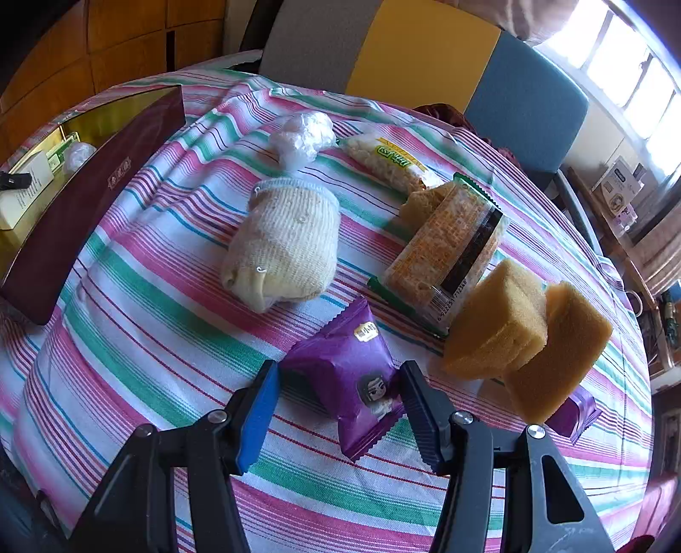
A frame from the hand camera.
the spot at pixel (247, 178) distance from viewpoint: 18.4 cm
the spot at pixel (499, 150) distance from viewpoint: 38.4 cm
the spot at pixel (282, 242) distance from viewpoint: 11.5 cm
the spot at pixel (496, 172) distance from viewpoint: 28.4 cm
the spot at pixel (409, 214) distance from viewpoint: 18.9 cm
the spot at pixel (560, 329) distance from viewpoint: 10.4 cm
